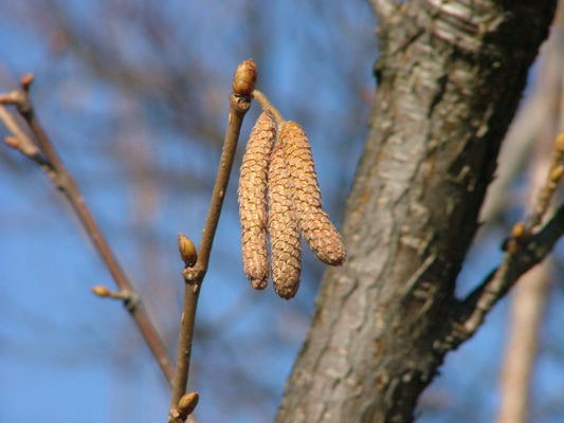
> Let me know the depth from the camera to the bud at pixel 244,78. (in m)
0.211 m
